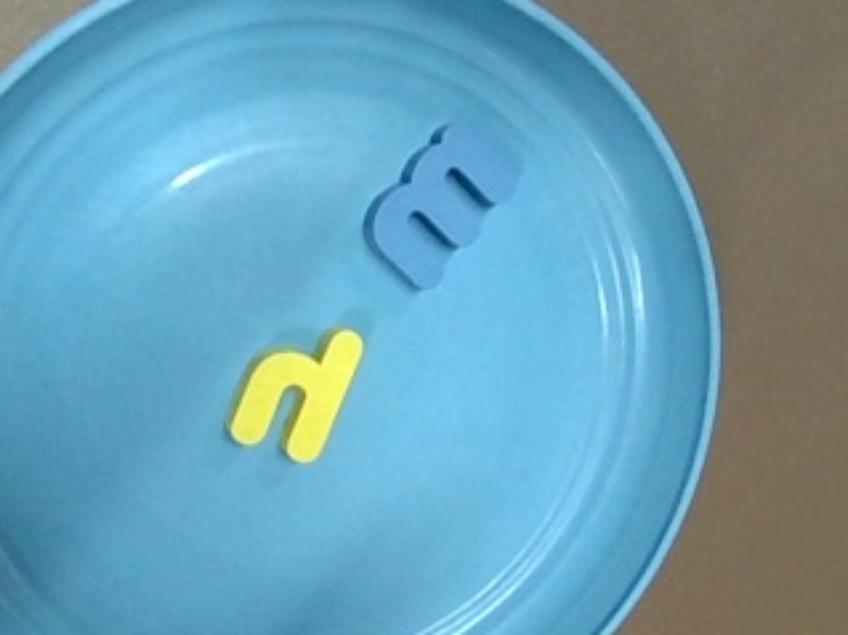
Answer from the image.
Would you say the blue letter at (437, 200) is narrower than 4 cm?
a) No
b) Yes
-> b
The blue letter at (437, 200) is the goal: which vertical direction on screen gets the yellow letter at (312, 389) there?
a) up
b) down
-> a
